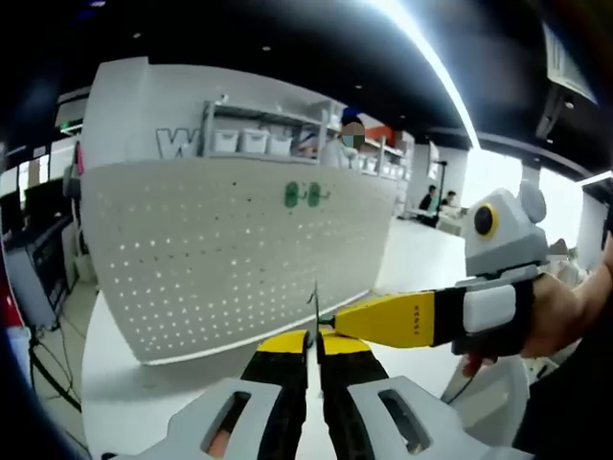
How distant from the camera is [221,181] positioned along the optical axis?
0.265 meters

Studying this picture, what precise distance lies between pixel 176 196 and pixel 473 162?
583.2cm

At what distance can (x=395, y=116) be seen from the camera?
11.809 feet

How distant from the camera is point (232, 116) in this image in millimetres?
2107

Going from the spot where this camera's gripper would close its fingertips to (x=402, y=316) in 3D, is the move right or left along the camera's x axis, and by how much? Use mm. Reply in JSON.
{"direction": "right", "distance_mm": 44}

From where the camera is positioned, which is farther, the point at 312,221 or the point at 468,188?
the point at 468,188

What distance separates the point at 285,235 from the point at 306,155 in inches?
109.11

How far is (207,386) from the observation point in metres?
0.258

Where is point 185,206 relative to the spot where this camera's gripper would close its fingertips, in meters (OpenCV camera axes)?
(-0.170, -0.089, 0.118)

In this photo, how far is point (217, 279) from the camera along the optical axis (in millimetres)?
307

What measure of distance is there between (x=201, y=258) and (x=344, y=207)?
0.999 feet

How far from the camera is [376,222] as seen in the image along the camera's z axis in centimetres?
54.3

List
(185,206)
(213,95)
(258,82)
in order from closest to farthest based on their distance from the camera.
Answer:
1. (185,206)
2. (213,95)
3. (258,82)

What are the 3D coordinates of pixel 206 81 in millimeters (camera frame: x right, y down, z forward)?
(-1344, -1980, 1830)

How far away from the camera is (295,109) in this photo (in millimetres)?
2749

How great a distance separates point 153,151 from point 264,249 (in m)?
2.540

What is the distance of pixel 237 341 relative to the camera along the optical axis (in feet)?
1.219

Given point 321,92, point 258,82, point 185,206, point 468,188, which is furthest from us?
point 468,188

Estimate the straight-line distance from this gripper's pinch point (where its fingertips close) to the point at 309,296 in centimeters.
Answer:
35.2

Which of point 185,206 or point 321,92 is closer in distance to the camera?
point 185,206

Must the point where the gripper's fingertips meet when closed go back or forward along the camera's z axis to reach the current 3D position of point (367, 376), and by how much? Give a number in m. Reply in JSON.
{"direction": "back", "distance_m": 0.064}

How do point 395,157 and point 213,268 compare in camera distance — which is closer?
point 213,268

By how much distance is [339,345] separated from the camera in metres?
0.084

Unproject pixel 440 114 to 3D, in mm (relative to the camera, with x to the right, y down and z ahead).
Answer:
(2657, -2448, 2985)

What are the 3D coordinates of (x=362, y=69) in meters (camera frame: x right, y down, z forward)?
(0.748, -2.345, 2.118)

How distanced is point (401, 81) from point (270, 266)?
3.425 m

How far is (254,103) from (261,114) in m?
0.475
